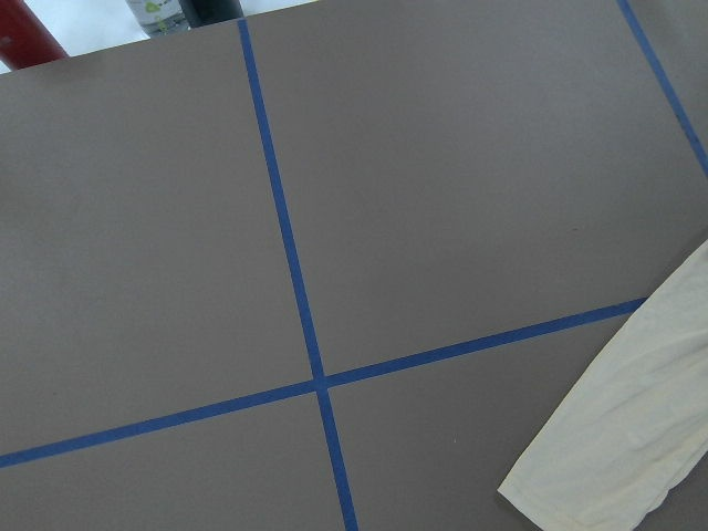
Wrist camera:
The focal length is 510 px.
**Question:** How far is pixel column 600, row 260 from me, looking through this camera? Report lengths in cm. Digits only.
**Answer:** 46.1

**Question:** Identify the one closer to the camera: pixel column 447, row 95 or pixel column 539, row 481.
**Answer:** pixel column 539, row 481

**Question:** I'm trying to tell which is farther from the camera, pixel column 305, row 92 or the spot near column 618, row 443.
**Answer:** pixel column 305, row 92

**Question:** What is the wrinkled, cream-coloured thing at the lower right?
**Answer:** A piece of cloth.

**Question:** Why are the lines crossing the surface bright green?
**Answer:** The lines are actually blue, not green.

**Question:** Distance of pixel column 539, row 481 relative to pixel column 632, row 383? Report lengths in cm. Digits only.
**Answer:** 11.4

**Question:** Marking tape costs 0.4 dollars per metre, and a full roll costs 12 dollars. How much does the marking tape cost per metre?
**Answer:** 0.4 dollars

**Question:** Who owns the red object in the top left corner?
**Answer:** Can't tell from the photo.

